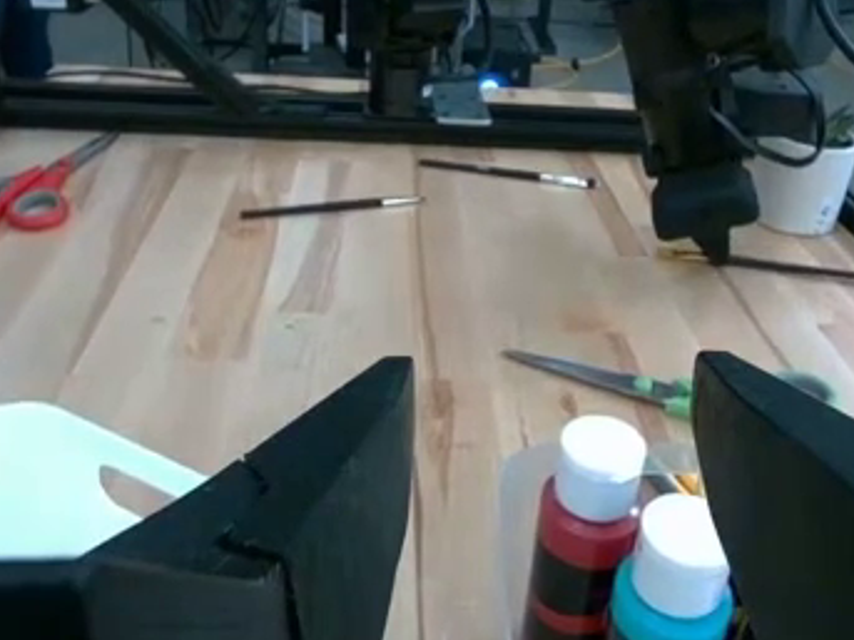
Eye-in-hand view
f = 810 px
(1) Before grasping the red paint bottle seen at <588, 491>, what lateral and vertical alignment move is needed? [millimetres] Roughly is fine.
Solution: right: 17 millimetres; down: 94 millimetres
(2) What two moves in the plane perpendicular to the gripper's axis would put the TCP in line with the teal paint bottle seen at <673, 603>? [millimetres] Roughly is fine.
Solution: right: 39 millimetres; down: 114 millimetres
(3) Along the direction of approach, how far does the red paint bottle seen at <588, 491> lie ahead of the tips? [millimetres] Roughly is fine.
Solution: 107 millimetres
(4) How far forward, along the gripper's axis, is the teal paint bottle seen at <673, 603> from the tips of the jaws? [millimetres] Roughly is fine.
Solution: 83 millimetres
